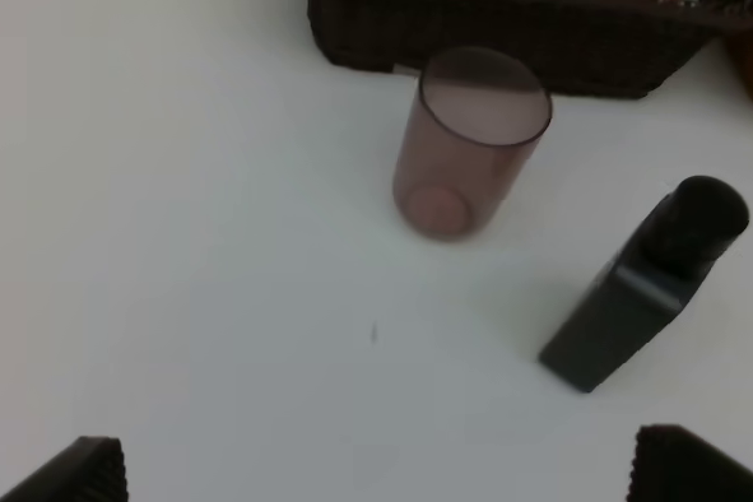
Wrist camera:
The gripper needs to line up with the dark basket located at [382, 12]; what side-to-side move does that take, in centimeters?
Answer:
right 1.2 cm
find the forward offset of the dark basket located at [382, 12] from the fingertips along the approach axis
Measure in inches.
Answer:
approximately 14.7 in
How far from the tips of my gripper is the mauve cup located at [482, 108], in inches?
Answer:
approximately 11.4 in
